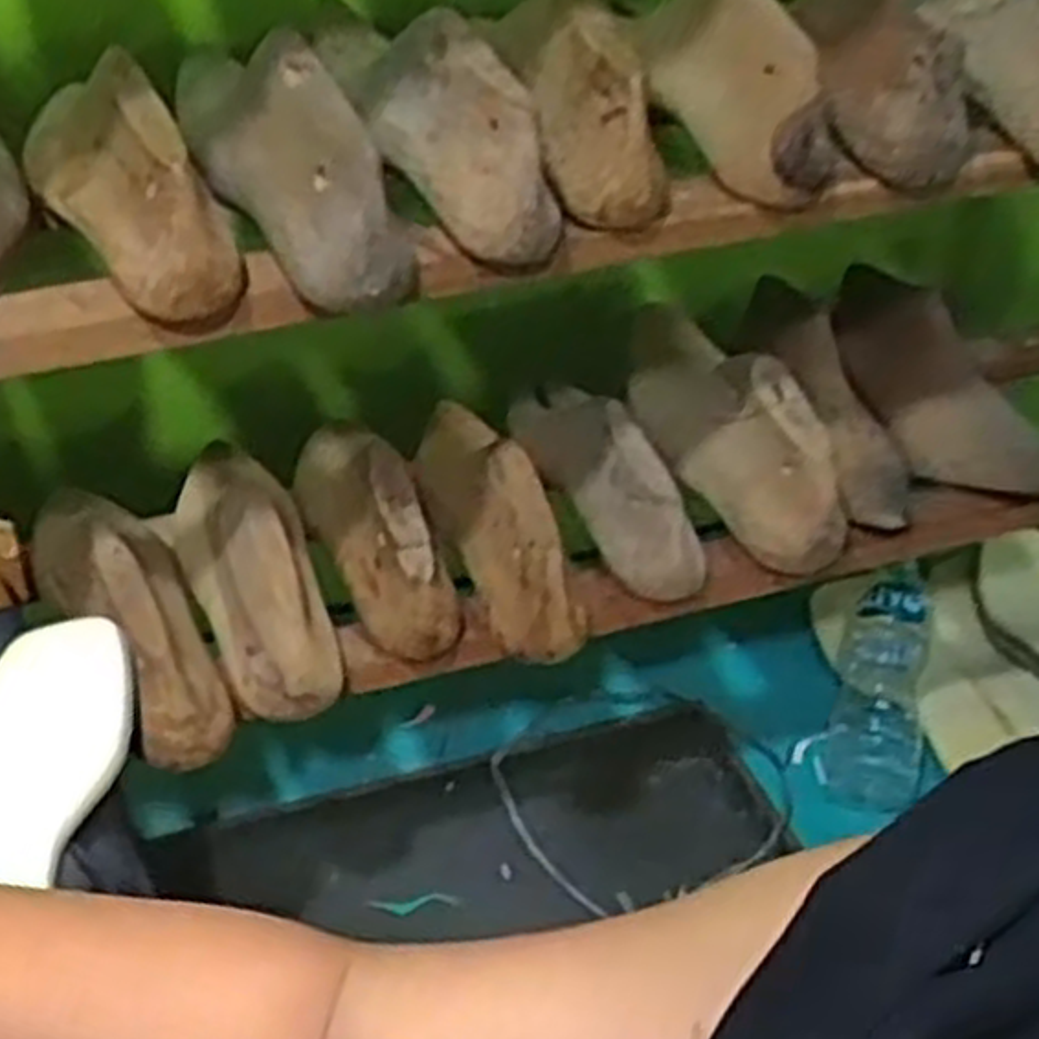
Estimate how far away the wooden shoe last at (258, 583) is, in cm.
80.9
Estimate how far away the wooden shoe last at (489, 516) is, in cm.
82.2
